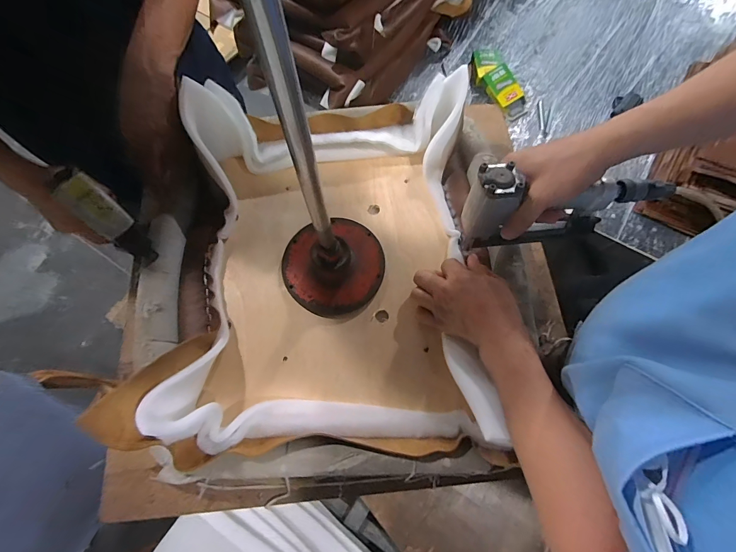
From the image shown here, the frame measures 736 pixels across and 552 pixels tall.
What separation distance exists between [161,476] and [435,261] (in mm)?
450

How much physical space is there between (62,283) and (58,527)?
133.0 cm

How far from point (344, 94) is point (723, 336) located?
0.893 m

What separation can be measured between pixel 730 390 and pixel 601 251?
0.852 metres

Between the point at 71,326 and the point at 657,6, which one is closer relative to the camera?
the point at 657,6

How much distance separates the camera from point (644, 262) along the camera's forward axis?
884 millimetres

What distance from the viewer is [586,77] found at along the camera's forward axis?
3.492 feet

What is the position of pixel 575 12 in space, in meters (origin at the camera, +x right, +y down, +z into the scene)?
(0.672, -0.854, 1.150)

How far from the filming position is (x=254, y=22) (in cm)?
18.0

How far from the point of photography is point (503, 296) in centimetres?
42.4

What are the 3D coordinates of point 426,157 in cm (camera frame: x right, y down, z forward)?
(9.0, -18.2, 54.1)

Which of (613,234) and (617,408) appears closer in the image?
(617,408)

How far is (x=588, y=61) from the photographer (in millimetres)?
1084

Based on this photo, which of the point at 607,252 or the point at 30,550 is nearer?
the point at 30,550

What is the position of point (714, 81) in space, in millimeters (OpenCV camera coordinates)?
(301, -169, 308)

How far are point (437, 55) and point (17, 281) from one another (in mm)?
2109

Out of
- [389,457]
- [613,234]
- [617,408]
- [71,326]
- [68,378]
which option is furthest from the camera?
[71,326]

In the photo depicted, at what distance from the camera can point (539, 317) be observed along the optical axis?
0.537 metres

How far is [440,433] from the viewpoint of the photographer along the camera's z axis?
0.438 meters

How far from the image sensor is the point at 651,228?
2.944ft

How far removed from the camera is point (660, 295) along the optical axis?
0.279 metres

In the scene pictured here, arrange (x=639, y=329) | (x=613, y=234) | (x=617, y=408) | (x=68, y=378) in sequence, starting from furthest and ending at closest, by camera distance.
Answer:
(x=68, y=378) > (x=613, y=234) > (x=639, y=329) > (x=617, y=408)

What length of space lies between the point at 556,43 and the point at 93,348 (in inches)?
82.52
